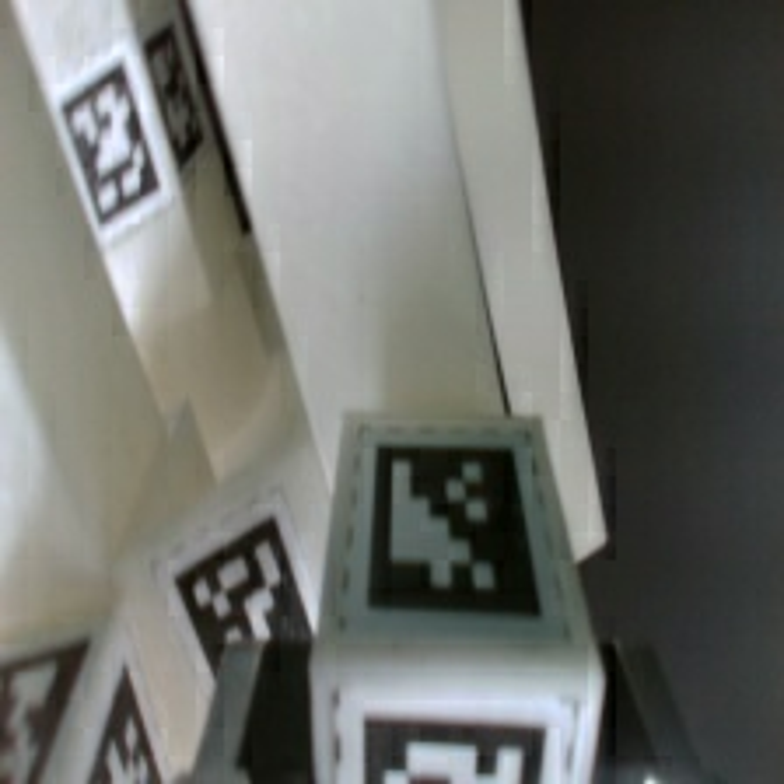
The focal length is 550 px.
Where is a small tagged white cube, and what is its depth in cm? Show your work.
Pixel: (456, 642)
Edges: (323, 600), (582, 600)
Span in the image = 582 - 323 = 259 px
True span ≈ 3.0 cm
Depth = focal length · true span / span in the image = 550 · 3.0 / 259 = 6.4 cm
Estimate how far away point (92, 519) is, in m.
0.097
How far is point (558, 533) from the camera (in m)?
0.071
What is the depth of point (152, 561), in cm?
9.6
